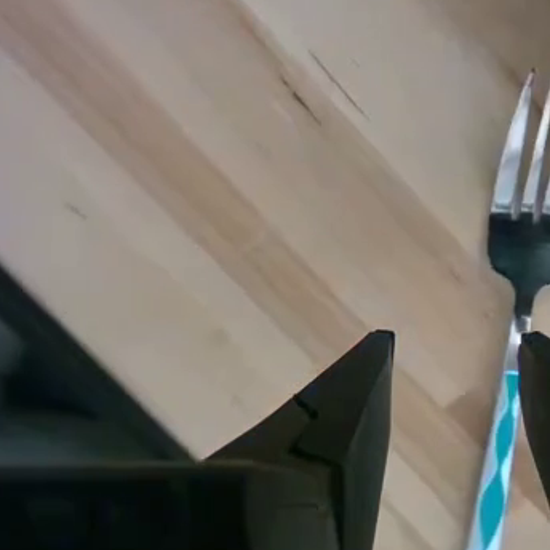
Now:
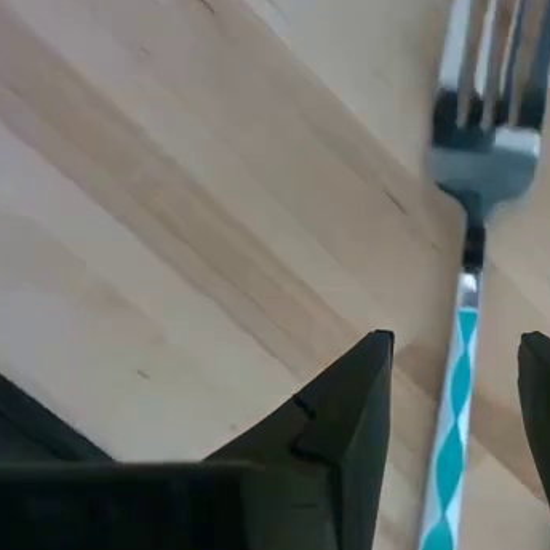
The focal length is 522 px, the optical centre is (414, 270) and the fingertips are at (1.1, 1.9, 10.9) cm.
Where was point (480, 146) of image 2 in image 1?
[530, 234]
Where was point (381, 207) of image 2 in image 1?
[444, 280]
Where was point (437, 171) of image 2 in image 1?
[492, 253]
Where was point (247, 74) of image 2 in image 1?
[340, 168]
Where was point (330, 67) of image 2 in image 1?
[407, 166]
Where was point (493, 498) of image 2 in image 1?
[529, 539]
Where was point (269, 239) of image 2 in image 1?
[350, 301]
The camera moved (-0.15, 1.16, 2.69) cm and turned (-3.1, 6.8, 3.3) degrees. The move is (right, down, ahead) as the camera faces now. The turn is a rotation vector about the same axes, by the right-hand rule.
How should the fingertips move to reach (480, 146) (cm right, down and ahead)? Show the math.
Match in image 1: (530, 234)
Lens distortion: small
Corrected for the turn = (530, 234) rotated by (3.1, -6.8, -3.3) degrees = (464, 202)
Disparity in y = 202 - 146 = 56 px
Pixels from centre = 202 - 270 = -68 px
Depth = (focal length * move down - pixels from centre * move ahead) / disparity = (522 * 1.16 - (-68) * 2.69) / 56 = (605.52 - (-182.92)) / 56 = 788.44 / 56 = 14.1 cm
Right of the camera = (x - centre x) * depth / focal length = (480 - 414) * 14.1 / 522 = 1.8 cm
Down from the camera = (y - centre y) * depth / focal length = (146 - 270) * 14.1 / 522 = -3.3 cm
Offset = (right, down, depth) - fingertips = (1.8, -3.3, 14.1) - (1.1, 1.9, 10.9) = (0.7, -5.2, 3.2) cm
Would closing now pinch that exact spot? no
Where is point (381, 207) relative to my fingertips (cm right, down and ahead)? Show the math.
Match in image 1: (444, 280)
Lens distortion: small
Corrected for the turn = (444, 280) rotated by (3.1, -6.8, -3.3) degrees = (382, 252)
Disparity in y = 252 - 207 = 45 px
Pixels from centre = 252 - 270 = -18 px
Depth = (focal length * move down - pixels from centre * move ahead) / disparity = (522 * 1.16 - (-18) * 2.69) / 45 = (605.52 - (-48.42)) / 45 = 653.94 / 45 = 14.5 cm
Right of the camera = (x - centre x) * depth / focal length = (381 - 414) * 14.5 / 522 = -0.9 cm
Down from the camera = (y - centre y) * depth / focal length = (207 - 270) * 14.5 / 522 = -1.8 cm
Offset = (right, down, depth) - fingertips = (-0.9, -1.8, 14.5) - (1.1, 1.9, 10.9) = (-2.0, -3.7, 3.6) cm
Would closing now pinch that exact spot? no
